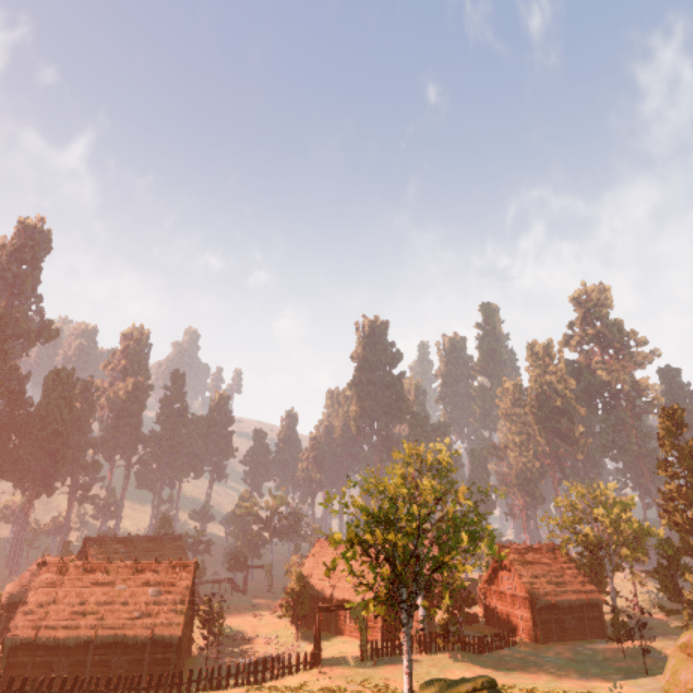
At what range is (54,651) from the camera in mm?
36972

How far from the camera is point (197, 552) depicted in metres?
78.0

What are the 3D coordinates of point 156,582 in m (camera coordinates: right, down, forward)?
(-15.79, 19.17, 41.62)

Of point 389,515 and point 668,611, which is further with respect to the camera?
point 668,611

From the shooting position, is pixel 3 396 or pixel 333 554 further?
pixel 3 396

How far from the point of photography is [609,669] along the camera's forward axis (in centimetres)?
3962

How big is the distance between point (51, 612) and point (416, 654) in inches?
1106

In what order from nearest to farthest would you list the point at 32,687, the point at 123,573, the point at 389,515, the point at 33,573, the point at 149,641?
1. the point at 389,515
2. the point at 32,687
3. the point at 149,641
4. the point at 123,573
5. the point at 33,573

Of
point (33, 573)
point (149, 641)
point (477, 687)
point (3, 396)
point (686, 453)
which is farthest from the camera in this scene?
point (3, 396)

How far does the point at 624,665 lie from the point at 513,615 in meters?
11.3

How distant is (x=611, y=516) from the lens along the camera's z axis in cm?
5280

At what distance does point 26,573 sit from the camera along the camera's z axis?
47595mm

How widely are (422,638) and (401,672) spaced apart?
7544mm

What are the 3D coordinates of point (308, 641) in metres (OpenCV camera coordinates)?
(-3.86, 28.19, 49.94)

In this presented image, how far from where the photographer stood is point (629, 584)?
76622 millimetres

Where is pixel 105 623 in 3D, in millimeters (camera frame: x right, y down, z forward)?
(-18190, 20465, 38090)

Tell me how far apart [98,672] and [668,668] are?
36.4m

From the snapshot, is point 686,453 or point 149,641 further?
point 686,453

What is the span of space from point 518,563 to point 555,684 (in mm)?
19584

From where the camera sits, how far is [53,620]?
37840 millimetres

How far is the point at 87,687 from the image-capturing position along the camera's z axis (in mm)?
28287

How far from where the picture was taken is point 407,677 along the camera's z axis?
2221 centimetres

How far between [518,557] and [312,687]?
29.3m
